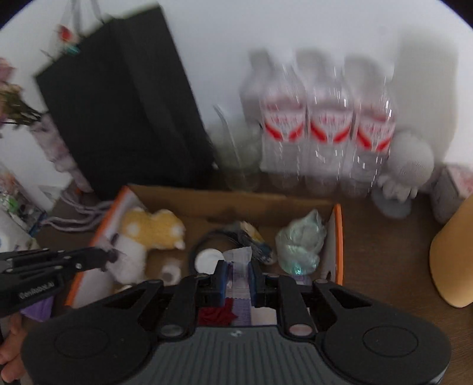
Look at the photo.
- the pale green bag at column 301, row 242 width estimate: 7cm
